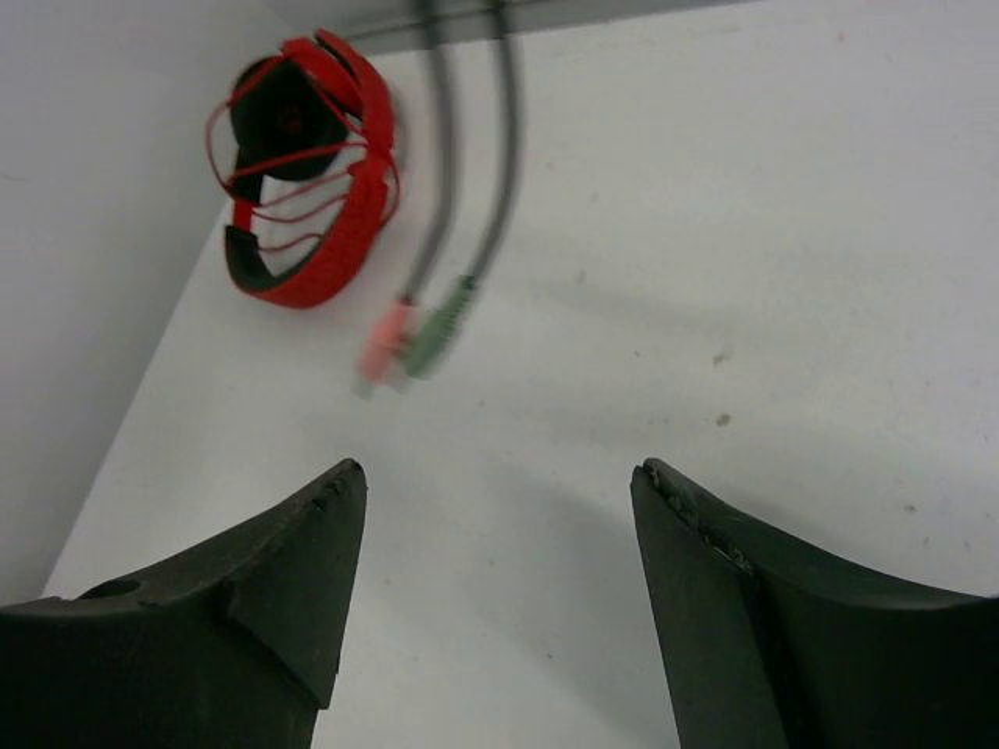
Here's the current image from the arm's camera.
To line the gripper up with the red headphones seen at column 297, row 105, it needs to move 158 millimeters to the left.
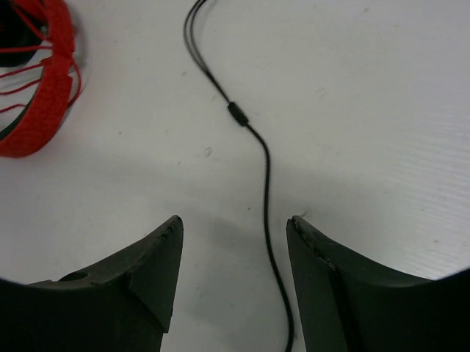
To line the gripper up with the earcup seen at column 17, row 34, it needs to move 257 millimeters to the left.
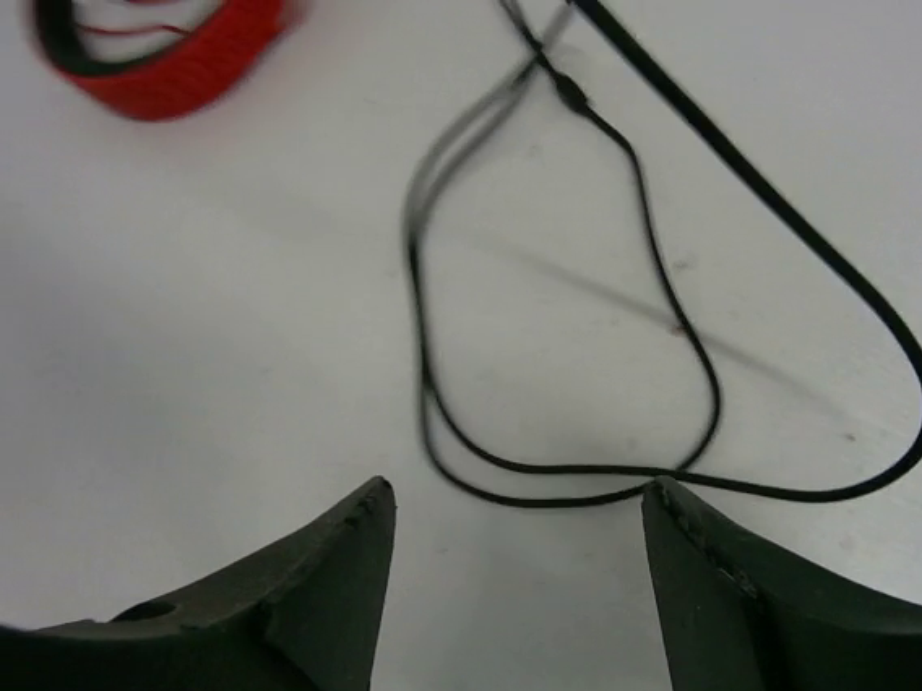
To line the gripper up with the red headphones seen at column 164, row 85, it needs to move 186 millimeters to the left.
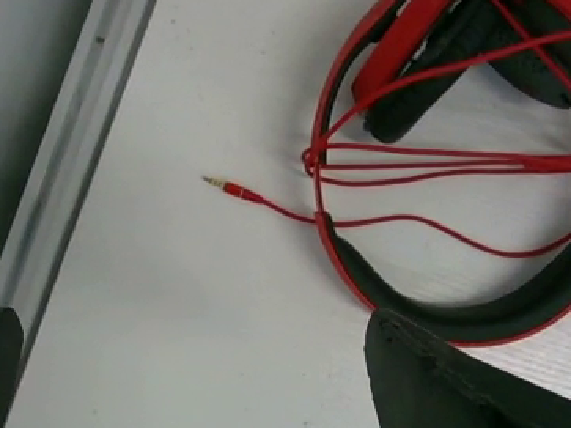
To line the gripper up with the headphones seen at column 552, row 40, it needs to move 163 millimeters to the right.
